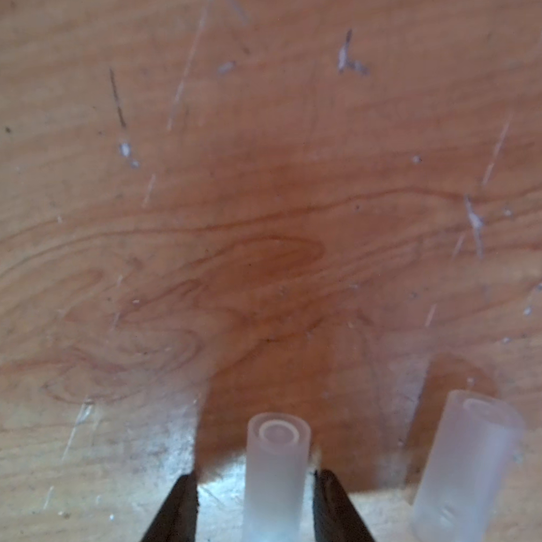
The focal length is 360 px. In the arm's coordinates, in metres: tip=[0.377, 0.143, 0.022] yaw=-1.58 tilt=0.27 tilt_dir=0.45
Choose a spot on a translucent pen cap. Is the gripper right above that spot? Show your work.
Translucent pen cap: pixel (277, 433)
Spot straight below the gripper: (252, 489)
Error right in the picture ≈ 0.006 m
Error up in the picture ≈ 0.016 m
Picture right, in the arm's axes = (cos(yaw), sin(yaw)) = (cos(-1.58), sin(-1.58)) = (-0.009, -1.000)
Picture up, in the arm's axes = (-sin(yaw), cos(yaw)) = (1.000, -0.009)
Move = error right × picture right + error up × picture up = 0.006 × (-0.009, -1.000) + 0.016 × (1.000, -0.009) = (0.016, -0.006) m
Target = tip + move = (0.377, 0.143) + (0.016, -0.006) = (0.393, 0.137) m
Length of the move = √(0.016² + (-0.006)²) = 0.017 m
Lined up (within 0.02 m)? 0.017 < 0.02, so yes
